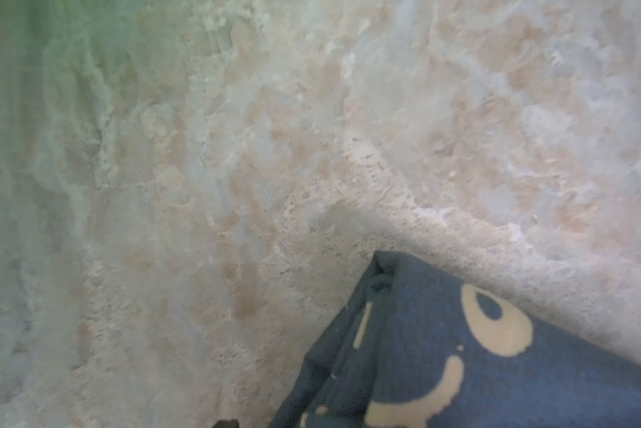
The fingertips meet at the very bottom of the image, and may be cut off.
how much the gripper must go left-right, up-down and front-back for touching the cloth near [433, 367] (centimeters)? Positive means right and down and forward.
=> [2.3, -2.8, -0.7]
